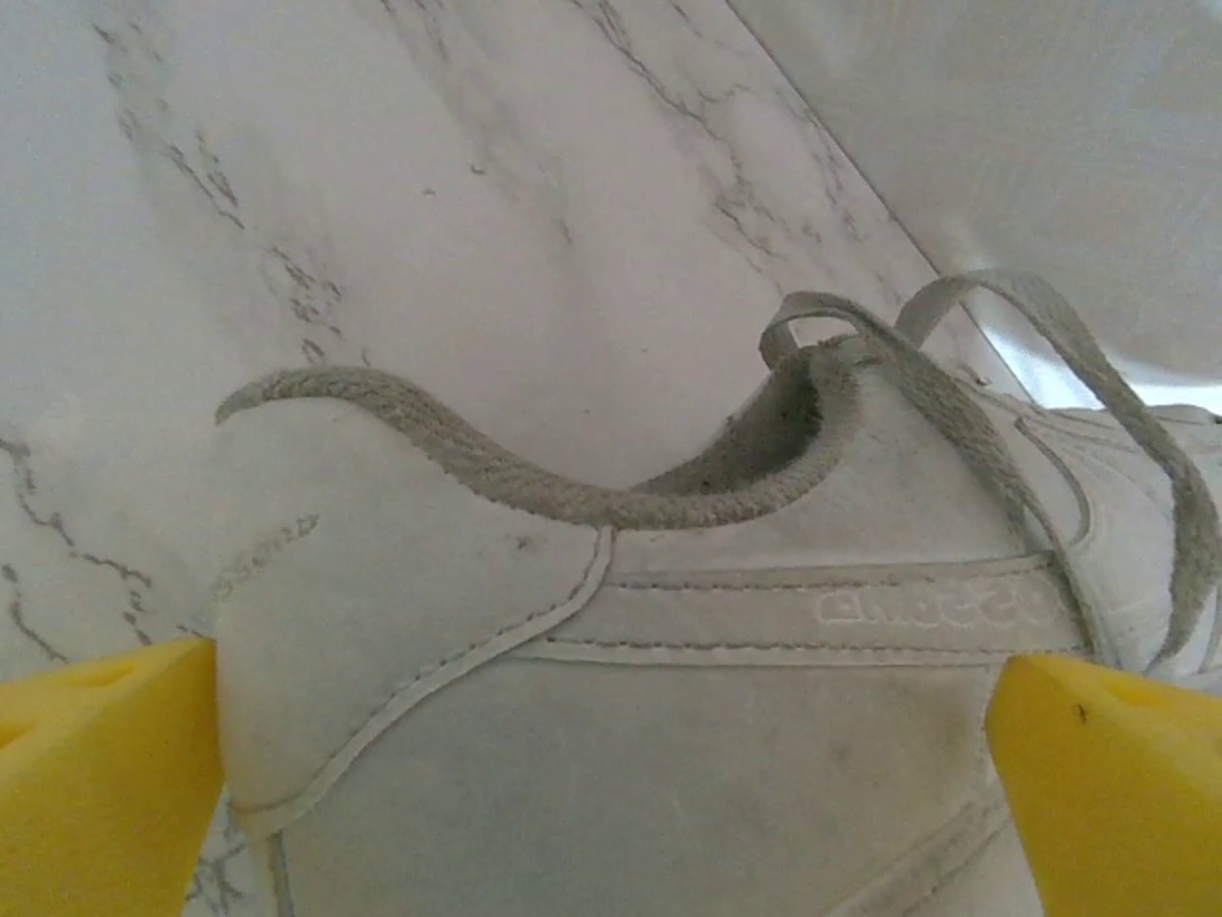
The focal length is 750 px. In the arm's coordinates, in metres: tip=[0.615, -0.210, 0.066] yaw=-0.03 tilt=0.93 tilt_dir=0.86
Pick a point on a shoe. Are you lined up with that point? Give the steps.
Shoe: pixel (524, 692)
Spot straight below the gripper: (616, 688)
Gap right in the image: about -0.017 m
Gap up in the image: about 0.002 m
Image right, in the arm's axes = (cos(yaw), sin(yaw)) = (cos(-0.03), sin(-0.03)) = (1.000, -0.030)
Image up, in the arm's axes = (-sin(yaw), cos(yaw)) = (0.030, 1.000)
Move = gap right * image right + gap up * image up = -0.017 * (1.000, -0.030) + 0.002 * (0.030, 1.000) = (-0.017, 0.003) m
Target = tip + move = (0.615, -0.210) + (-0.017, 0.003) = (0.598, -0.207) m
Distance to move = sqrt((-0.017)^2 + 0.003^2) = 0.017 m
Lined up (within 0.02 m)? 0.017 < 0.02, so yes
